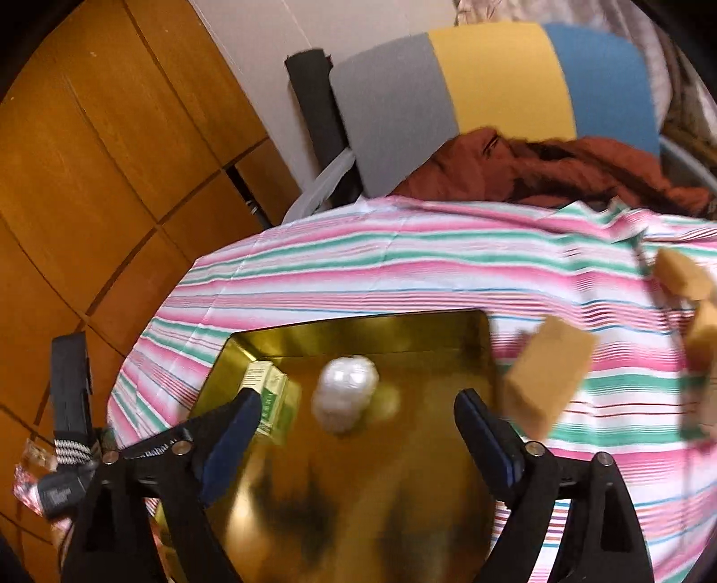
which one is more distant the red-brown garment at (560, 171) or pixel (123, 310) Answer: Pixel (123, 310)
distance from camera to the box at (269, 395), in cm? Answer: 25.1 cm
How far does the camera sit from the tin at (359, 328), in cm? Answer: 23.5 cm
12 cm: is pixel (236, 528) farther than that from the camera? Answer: Yes
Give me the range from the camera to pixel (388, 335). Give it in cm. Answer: 23.2 cm
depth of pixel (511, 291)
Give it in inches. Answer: 9.2 in
